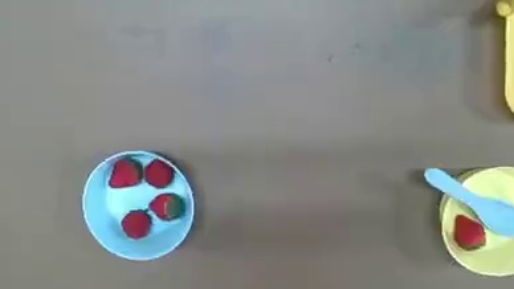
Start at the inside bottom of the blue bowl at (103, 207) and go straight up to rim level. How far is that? around 3.3 cm
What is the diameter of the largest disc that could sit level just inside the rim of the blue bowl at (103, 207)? around 11.1 cm
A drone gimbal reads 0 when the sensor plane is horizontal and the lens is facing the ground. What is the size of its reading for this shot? around 9°
